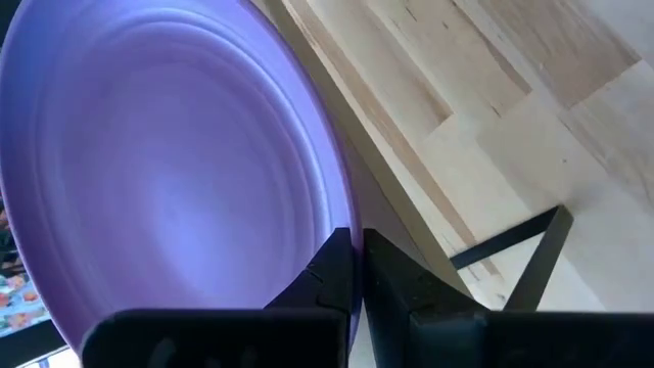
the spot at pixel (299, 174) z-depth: 12.2 cm
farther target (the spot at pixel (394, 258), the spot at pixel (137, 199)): the spot at pixel (137, 199)
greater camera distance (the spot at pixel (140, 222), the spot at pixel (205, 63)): the spot at pixel (140, 222)
